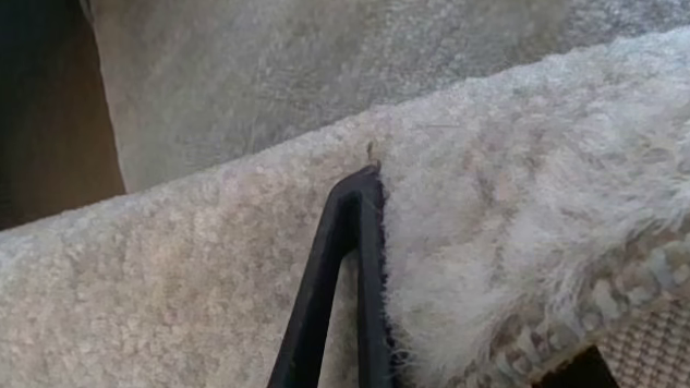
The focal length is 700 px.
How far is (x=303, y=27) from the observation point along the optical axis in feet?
1.016

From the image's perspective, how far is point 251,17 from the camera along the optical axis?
34.4 cm

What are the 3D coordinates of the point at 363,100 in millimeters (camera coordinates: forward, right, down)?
(277, 8, -37)

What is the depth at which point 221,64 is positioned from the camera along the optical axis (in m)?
0.365

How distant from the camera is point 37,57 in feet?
2.086

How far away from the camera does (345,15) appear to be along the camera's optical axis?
11.37 inches

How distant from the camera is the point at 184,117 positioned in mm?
399

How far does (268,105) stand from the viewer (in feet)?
1.079

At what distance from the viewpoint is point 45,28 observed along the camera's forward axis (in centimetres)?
62.4

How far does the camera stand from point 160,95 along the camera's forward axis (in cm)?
42.3
